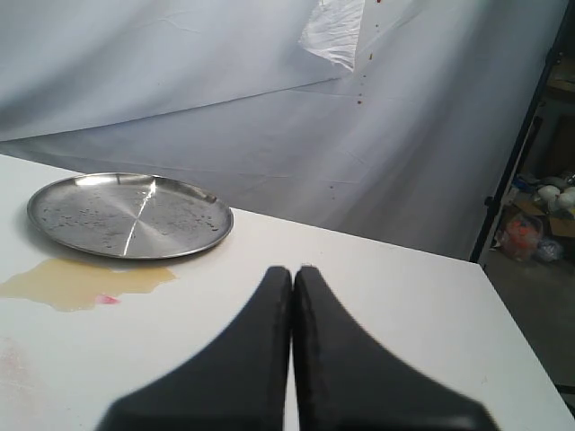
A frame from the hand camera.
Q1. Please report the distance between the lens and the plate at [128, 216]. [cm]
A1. The depth of the plate at [128, 216] is 62.3 cm.

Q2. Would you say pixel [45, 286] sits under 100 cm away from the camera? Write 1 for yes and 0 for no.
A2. 1

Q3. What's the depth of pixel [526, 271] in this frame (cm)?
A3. The z-distance from the camera to pixel [526, 271] is 288.3 cm.

